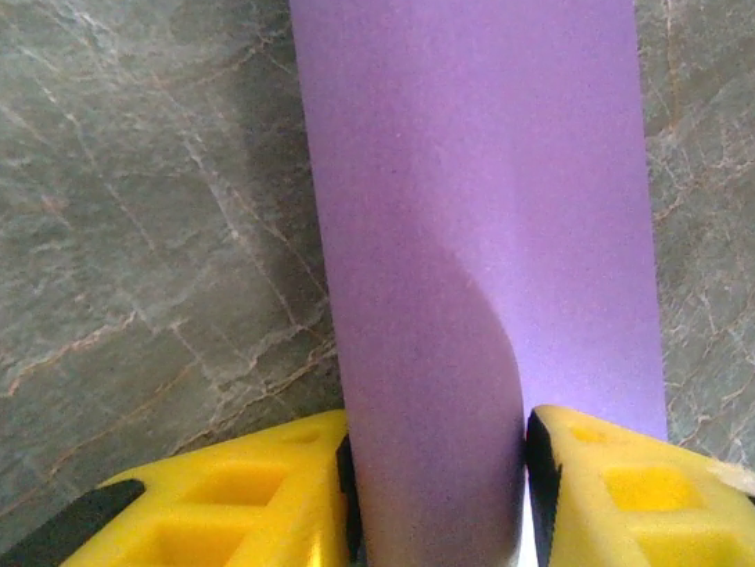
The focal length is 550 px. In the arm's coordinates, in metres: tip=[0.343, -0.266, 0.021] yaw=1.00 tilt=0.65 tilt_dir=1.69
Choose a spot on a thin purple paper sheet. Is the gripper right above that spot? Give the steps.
Thin purple paper sheet: pixel (464, 32)
Spot straight below the gripper: (435, 437)
Offset right in the picture ≈ -0.004 m
Offset up in the picture ≈ 0.063 m
Picture right, in the arm's axes = (cos(yaw), sin(yaw)) = (cos(1.00), sin(1.00)) = (0.540, 0.841)
Picture up, in the arm's axes = (-sin(yaw), cos(yaw)) = (-0.841, 0.540)
Move = offset right × picture right + offset up × picture up = -0.004 × (0.540, 0.841) + 0.063 × (-0.841, 0.540) = (-0.055, 0.031) m
Target = tip + move = (0.343, -0.266) + (-0.055, 0.031) = (0.288, -0.235) m
Distance to move = √((-0.055)² + 0.031²) = 0.063 m
Lined up (within 0.02 m)? 0.063 ≥ 0.02, so no
